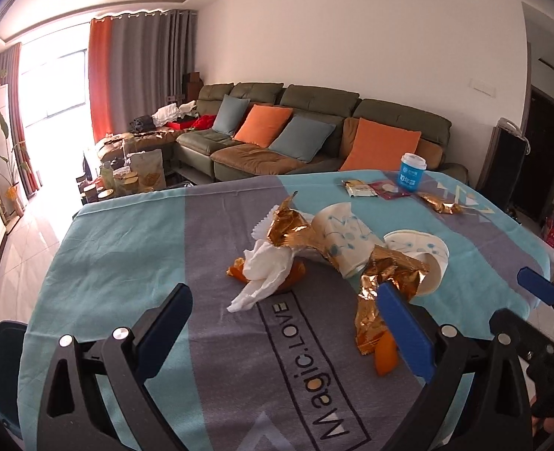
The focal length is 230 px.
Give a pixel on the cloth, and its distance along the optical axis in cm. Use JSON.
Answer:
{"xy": [125, 246], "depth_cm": 24.2}

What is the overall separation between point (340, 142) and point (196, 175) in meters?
1.260

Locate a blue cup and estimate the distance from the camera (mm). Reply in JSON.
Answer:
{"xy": [412, 173], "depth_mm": 412}

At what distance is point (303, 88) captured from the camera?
1.726m

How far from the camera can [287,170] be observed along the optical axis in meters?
1.318

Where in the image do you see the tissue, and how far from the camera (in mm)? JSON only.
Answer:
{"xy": [263, 272], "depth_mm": 190}

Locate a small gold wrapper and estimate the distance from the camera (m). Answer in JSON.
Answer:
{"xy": [440, 203], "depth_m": 0.365}

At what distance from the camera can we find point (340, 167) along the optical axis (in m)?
1.381

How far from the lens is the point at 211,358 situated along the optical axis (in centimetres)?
15.2

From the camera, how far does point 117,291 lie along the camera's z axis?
19.0 cm

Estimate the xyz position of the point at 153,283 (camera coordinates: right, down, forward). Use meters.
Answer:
(-0.128, 0.060, 0.208)

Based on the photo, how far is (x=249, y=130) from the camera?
181.3cm

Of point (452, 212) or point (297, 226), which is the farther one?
point (452, 212)

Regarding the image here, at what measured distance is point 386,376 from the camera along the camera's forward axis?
0.140m

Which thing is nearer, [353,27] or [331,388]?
[331,388]

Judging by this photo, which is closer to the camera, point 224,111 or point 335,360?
point 335,360

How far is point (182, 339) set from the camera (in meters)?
0.162

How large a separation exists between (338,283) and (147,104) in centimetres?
381.6

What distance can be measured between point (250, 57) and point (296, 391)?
290.7cm

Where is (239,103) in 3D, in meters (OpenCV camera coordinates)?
(-0.370, -1.163, 1.961)

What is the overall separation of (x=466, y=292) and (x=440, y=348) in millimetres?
239
